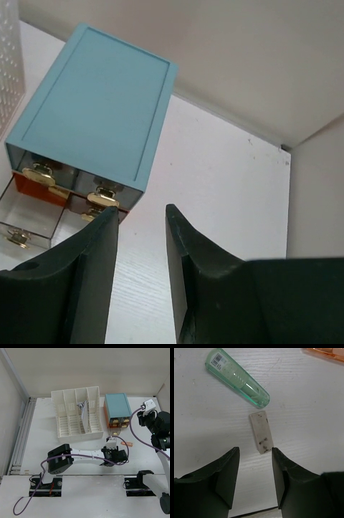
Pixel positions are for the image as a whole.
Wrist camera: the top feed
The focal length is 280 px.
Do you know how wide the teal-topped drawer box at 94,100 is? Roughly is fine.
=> About 159 mm.
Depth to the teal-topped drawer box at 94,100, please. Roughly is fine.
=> About 361 mm.
